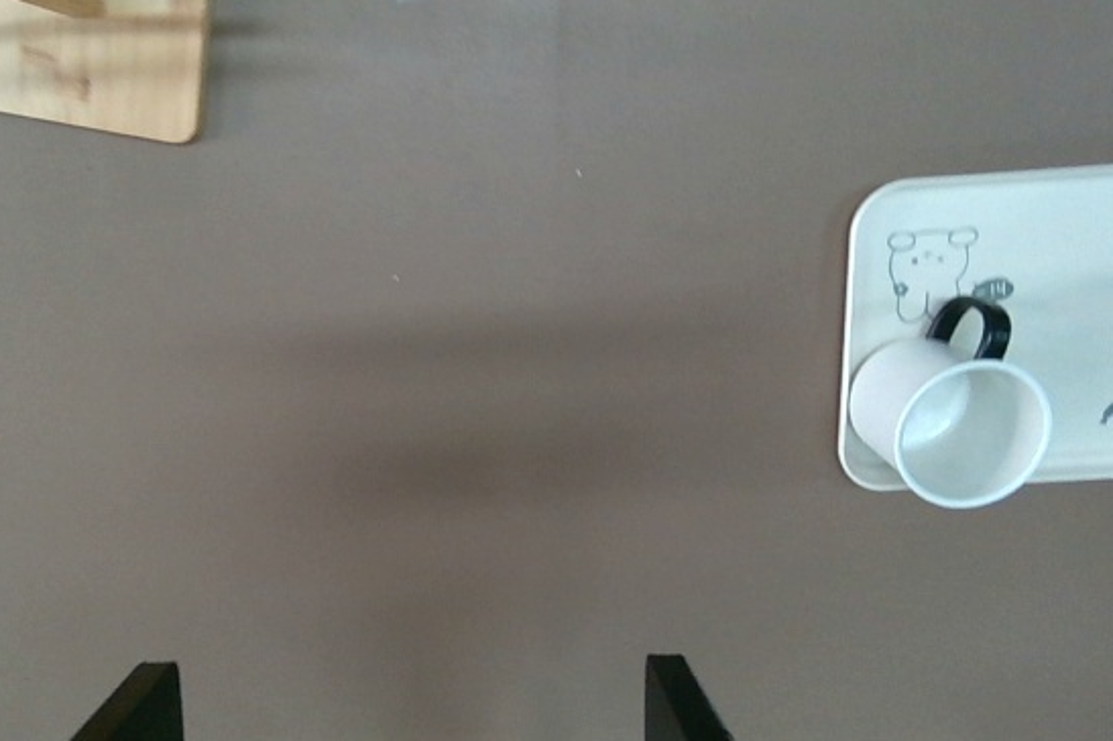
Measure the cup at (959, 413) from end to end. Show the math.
Real size ~ 11.0 cm
Edge pixels: (909, 341), (1013, 490)
Apparent size = sqrt((1013 - 909)**2 + (490 - 341)**2) = 182 px
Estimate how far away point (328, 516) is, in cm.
59.4
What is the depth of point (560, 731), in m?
0.640
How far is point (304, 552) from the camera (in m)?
0.603
